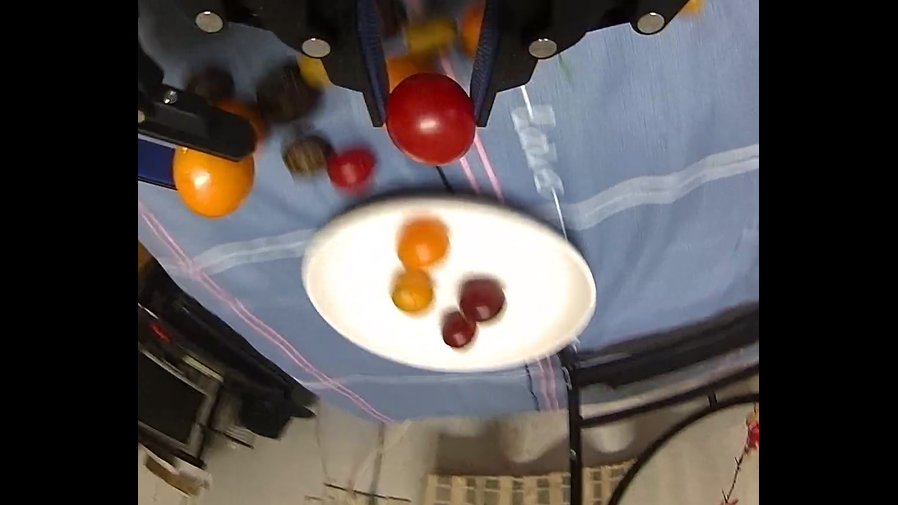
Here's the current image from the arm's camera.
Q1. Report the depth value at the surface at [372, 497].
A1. 986 mm

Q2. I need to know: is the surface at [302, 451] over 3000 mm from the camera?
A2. no

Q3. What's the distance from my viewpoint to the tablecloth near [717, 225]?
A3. 255 mm

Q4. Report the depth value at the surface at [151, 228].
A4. 299 mm

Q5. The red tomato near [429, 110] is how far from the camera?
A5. 100 mm

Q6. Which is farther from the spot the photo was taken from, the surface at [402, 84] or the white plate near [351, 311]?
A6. the white plate near [351, 311]

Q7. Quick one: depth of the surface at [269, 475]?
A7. 1111 mm

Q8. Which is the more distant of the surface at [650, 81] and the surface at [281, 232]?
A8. the surface at [281, 232]

